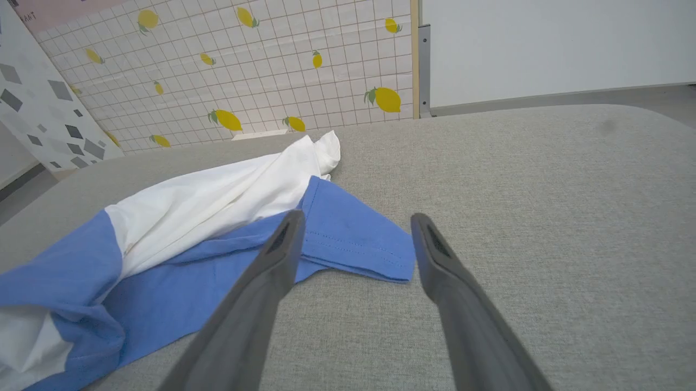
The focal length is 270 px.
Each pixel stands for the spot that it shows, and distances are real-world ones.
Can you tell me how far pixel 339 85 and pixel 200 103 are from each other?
1.701 ft

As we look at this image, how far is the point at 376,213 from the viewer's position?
23.1 centimetres

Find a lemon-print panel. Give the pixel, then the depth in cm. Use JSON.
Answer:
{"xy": [245, 70], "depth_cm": 86.9}

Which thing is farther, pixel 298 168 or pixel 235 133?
pixel 235 133

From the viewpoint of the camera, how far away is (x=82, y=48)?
0.86m

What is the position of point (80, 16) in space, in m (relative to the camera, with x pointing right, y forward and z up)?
(-0.848, 0.793, 0.568)

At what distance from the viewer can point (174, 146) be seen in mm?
1105

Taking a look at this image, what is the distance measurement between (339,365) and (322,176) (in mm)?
179

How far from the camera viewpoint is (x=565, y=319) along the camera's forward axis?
0.16m

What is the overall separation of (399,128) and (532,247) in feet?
0.79

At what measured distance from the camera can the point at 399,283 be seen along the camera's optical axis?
197 mm

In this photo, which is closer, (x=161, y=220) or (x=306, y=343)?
(x=306, y=343)

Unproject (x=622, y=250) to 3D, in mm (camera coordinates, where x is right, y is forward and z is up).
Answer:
(201, 188, -41)

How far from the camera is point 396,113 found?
0.90m

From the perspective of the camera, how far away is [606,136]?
0.974ft

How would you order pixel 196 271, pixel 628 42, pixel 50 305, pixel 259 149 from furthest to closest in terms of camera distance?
pixel 628 42 → pixel 259 149 → pixel 196 271 → pixel 50 305

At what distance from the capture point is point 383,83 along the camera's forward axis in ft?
2.78

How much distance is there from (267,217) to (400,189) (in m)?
0.13
